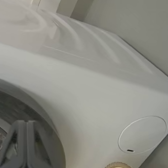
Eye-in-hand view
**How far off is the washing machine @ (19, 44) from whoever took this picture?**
Around 15.5 inches.

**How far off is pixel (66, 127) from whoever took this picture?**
Around 19.3 inches.

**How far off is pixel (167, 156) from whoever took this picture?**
Around 23.1 inches.

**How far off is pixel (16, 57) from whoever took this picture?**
Around 15.1 inches.

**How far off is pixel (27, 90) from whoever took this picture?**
Around 16.5 inches.

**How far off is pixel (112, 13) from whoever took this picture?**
Around 35.2 inches.

